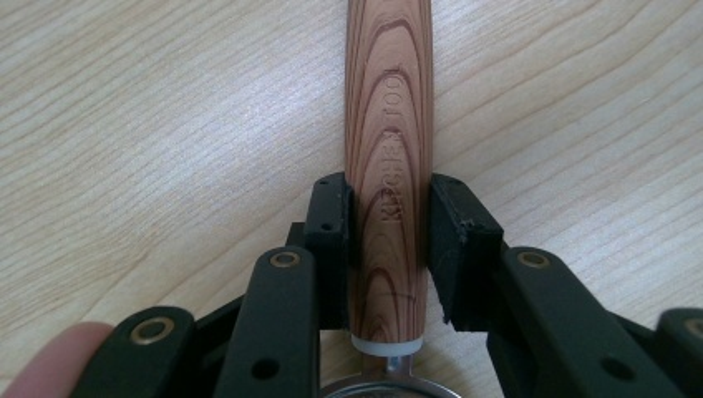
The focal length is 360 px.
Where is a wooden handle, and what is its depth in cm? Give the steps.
Pixel: (388, 37)
Edges: (345, 172), (430, 172)
Apparent size = 430 - 345 = 85 px
Physical size ~ 2.0 cm
Depth = focal length * physical size / apparent size = 360 * 2.0 / 85 = 8.5 cm
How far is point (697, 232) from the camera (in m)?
0.110
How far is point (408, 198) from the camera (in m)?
0.083
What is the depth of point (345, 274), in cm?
7.5
